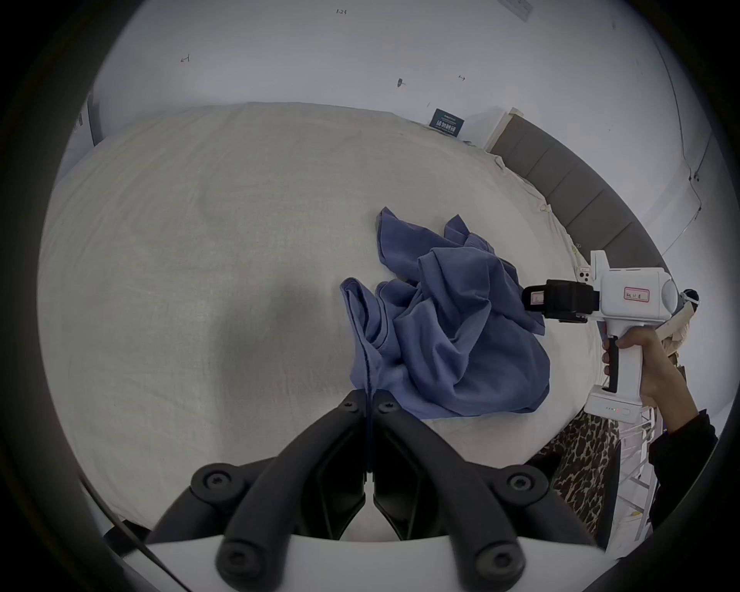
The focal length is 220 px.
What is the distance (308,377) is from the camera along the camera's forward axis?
0.557 ft

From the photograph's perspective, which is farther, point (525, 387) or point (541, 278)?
point (541, 278)

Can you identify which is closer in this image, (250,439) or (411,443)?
(411,443)

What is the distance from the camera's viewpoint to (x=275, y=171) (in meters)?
0.293

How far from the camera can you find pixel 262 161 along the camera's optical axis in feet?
0.983

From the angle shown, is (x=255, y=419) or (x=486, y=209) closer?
(x=255, y=419)

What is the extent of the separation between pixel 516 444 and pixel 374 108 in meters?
1.196

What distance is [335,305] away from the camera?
0.214 m

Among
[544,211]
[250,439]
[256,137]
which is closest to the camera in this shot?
[250,439]

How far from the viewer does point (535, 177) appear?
2.180 feet

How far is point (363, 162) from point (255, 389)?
417 mm

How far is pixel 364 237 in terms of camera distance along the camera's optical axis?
272mm

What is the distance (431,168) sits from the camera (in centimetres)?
46.1

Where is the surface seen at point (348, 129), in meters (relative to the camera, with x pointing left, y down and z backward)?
(0.061, -0.455, -0.480)

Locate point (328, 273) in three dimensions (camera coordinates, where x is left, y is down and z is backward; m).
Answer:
(0.045, -0.025, -0.230)

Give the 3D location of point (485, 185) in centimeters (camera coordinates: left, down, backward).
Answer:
(-33.0, -31.8, -51.9)

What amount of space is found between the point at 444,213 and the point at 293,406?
0.376 metres

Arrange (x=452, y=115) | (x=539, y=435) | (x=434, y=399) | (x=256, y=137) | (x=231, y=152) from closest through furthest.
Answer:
(x=434, y=399) → (x=539, y=435) → (x=231, y=152) → (x=256, y=137) → (x=452, y=115)

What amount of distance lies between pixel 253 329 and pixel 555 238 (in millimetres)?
783

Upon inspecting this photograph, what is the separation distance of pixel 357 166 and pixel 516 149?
36.37 inches

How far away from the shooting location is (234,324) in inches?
6.75

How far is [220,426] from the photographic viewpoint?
12.5cm

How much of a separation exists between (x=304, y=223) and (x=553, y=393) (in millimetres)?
446
